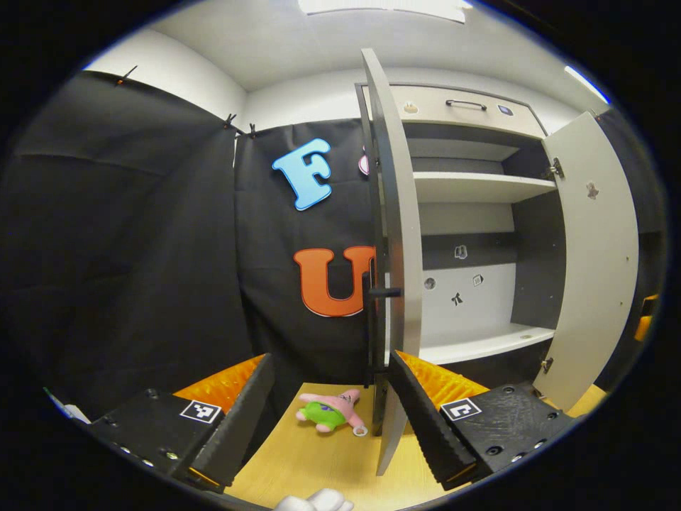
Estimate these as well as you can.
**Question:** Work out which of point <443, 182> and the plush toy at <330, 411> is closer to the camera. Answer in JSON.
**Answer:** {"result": "point <443, 182>"}

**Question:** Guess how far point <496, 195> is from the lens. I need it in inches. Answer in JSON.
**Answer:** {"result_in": 18.7}

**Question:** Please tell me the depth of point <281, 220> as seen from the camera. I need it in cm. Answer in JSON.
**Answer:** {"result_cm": 86.1}

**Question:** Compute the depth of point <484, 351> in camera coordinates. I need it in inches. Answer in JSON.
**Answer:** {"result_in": 15.4}

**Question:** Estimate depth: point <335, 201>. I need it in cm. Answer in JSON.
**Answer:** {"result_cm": 84.2}

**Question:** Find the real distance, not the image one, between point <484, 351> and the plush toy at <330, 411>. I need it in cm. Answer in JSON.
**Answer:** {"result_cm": 44.0}

